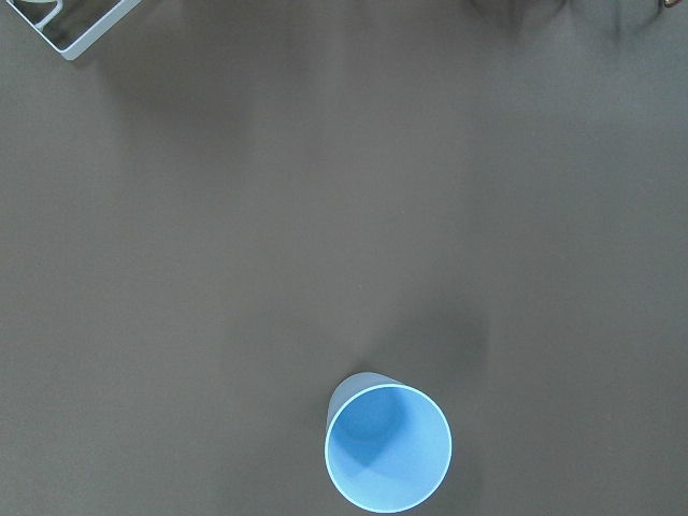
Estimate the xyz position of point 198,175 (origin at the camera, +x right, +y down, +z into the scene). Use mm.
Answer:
(-107, -63, 367)

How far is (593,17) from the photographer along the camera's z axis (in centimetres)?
40.9

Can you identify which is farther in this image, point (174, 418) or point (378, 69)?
point (378, 69)

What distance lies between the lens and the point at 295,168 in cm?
37.6

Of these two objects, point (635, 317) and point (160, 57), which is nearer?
point (160, 57)

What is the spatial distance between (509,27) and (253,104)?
0.214 metres

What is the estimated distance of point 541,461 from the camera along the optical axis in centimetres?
39.6

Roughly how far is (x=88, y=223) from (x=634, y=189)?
1.398 ft

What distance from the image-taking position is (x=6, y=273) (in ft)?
1.146

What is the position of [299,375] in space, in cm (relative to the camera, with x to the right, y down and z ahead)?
(-3.4, 8.6, 37.4)

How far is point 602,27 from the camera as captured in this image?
410 mm

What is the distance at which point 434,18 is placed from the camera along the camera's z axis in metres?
0.392

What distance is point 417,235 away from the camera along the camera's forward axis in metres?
0.387

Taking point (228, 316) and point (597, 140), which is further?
point (597, 140)

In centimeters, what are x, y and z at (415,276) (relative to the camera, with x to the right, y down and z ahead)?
(5.5, 1.2, 38.6)

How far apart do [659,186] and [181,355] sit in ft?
1.329

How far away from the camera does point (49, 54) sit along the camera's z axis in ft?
1.165

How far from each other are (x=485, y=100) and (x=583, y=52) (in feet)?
0.311

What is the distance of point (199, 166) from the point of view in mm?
367

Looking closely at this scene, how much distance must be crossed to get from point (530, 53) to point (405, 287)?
214mm

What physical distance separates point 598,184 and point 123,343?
0.388 metres
